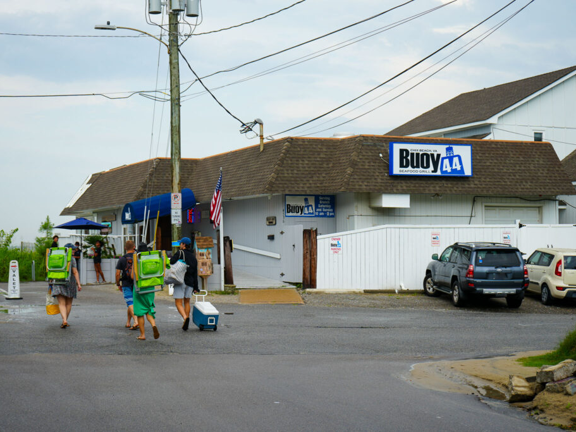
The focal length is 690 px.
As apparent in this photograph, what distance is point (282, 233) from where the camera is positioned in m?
24.5

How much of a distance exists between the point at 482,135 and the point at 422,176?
34.0 feet

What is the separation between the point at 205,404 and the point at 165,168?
24341mm

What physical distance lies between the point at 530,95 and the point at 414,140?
12.3 meters

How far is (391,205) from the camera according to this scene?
2371cm

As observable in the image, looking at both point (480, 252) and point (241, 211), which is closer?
point (480, 252)

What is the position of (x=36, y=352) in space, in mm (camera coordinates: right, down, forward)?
(-4054, 2200, 11130)

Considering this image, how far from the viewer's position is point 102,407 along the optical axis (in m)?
7.51

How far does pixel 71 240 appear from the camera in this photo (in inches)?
1269

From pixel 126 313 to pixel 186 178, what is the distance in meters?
15.1

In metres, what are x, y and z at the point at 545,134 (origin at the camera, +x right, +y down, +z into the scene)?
(12.89, -4.08, 34.35)

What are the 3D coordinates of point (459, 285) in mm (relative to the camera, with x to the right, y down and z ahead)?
(4706, 1903, 18827)

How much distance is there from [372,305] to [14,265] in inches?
411

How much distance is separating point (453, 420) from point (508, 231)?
1745 centimetres

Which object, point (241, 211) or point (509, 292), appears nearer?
point (509, 292)

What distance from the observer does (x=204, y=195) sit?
28587mm

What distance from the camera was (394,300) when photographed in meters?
20.5

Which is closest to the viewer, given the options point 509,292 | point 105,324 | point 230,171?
point 105,324

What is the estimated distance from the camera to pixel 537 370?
356 inches

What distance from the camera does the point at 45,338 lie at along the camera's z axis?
1248cm

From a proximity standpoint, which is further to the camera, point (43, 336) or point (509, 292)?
point (509, 292)

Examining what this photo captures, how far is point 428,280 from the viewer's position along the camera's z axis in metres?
21.5

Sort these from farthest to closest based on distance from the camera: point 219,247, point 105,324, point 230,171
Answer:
point 230,171 > point 219,247 > point 105,324
